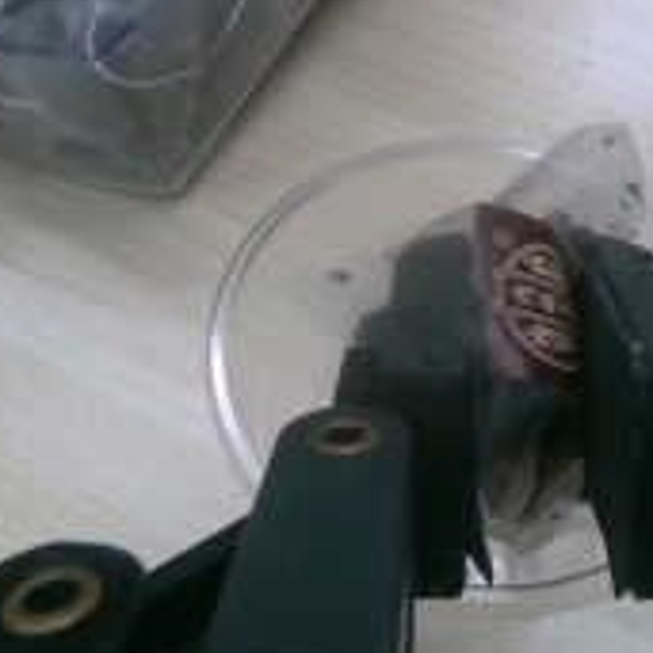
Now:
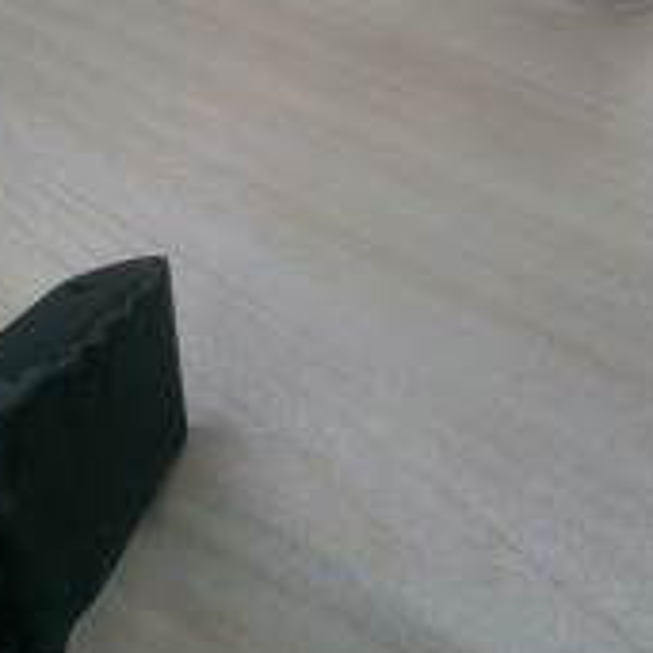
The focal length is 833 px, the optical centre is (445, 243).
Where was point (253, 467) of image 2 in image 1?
out of view
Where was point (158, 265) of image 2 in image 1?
on the gripper
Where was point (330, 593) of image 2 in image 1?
out of view
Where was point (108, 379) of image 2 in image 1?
on the gripper
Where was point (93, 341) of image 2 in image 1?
on the gripper
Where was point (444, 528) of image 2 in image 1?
out of view
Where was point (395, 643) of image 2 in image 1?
out of view
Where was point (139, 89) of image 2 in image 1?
out of view
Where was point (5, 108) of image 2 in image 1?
out of view
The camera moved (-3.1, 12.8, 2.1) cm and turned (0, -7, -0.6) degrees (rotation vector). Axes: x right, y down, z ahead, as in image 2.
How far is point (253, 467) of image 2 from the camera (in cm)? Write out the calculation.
Same point in image 1: out of view, so can't triangulate
Depth: about 10.5 cm
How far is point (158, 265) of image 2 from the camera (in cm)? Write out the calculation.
Same point in image 1: it moves with the camera, so can't triangulate
Depth: about 8.4 cm
